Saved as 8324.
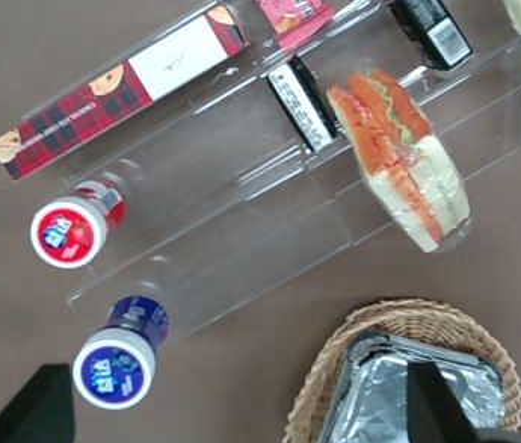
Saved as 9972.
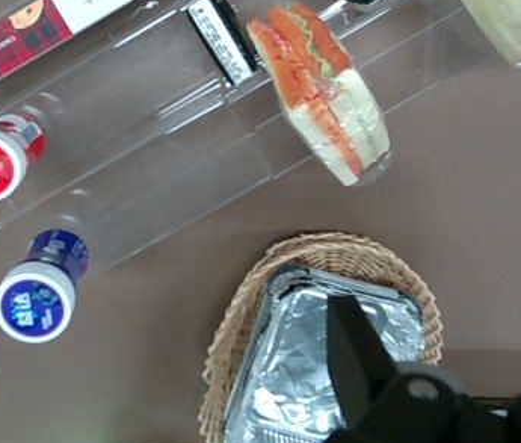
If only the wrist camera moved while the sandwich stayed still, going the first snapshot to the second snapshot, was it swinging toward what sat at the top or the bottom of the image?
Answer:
The bottom
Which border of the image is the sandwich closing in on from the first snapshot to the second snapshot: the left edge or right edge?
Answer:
Left edge
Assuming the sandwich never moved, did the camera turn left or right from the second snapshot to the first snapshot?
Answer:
Left
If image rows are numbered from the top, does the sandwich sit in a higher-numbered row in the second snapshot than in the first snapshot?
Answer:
No
